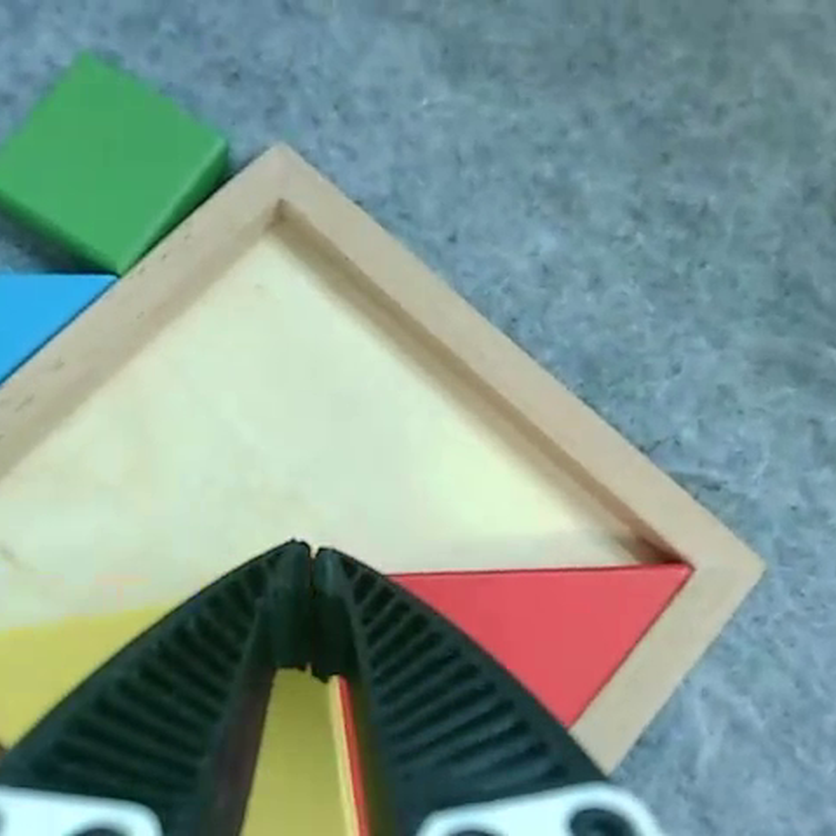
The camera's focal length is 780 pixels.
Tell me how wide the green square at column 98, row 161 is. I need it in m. 0.035 m
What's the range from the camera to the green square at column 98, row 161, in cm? 14.6 cm
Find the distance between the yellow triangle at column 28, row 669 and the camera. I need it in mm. 124 mm
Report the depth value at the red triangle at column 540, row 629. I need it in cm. 13.1 cm
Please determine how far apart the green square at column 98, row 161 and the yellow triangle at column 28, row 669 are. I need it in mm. 90 mm
